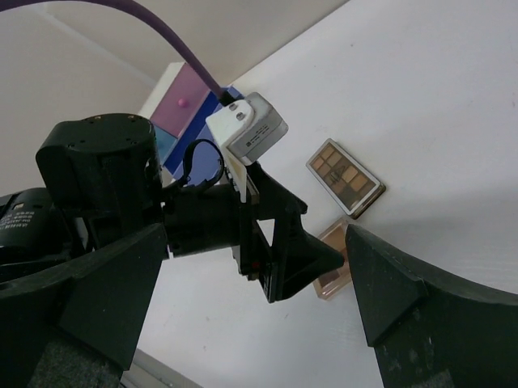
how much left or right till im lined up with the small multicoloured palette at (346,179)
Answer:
10.2 cm right
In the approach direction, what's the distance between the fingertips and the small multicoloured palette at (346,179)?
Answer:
18.2 cm
